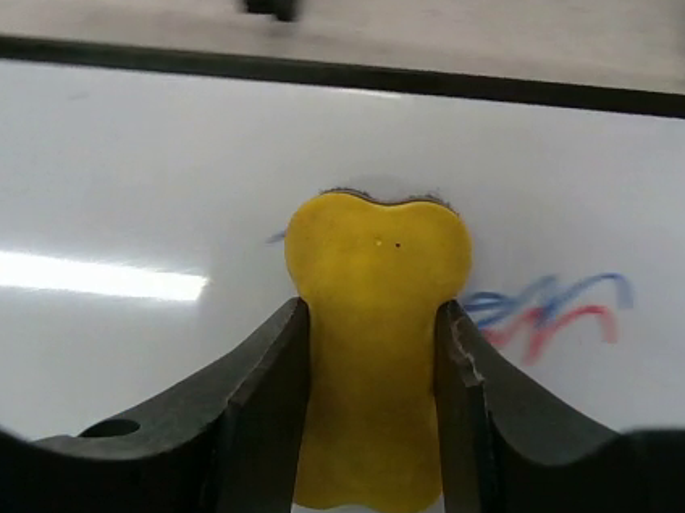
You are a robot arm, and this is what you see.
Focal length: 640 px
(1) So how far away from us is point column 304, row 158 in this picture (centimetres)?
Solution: 15.0
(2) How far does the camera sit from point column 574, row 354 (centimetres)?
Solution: 15.3
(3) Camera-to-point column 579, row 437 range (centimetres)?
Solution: 7.1
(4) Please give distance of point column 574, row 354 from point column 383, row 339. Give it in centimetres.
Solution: 5.2
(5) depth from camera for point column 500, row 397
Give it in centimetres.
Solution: 8.9
